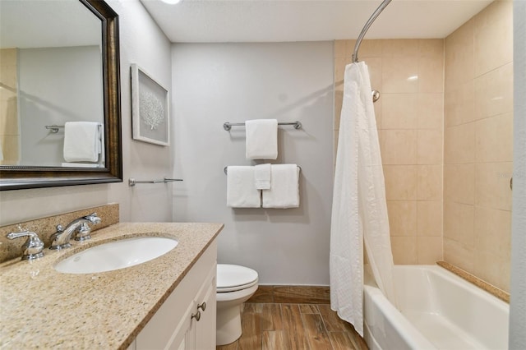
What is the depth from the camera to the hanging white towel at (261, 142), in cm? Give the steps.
Opposite edges: (261, 119), (261, 159)
Real size across the line of sight: about 32.7 cm
Size in the image = 159 - 119 = 40 px
Focal length: about 230 px
Depth = focal length * real size / size in the image = 230 * 32.7 / 40 = 188.0 cm
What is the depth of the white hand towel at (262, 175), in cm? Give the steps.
Opposite edges: (262, 164), (262, 190)
Real size across the line of sight: about 20.9 cm
Size in the image = 190 - 164 = 26 px
Depth = focal length * real size / size in the image = 230 * 20.9 / 26 = 184.9 cm
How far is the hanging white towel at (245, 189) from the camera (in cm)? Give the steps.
Opposite edges: (243, 165), (243, 208)
Real size across the line of sight: about 34.7 cm
Size in the image = 208 - 165 = 43 px
Depth = focal length * real size / size in the image = 230 * 34.7 / 43 = 185.6 cm
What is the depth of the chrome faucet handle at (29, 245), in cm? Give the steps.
Opposite edges: (6, 238), (40, 238)
Real size across the line of sight: about 10.6 cm
Size in the image = 40 - 6 = 34 px
Depth = focal length * real size / size in the image = 230 * 10.6 / 34 = 71.7 cm
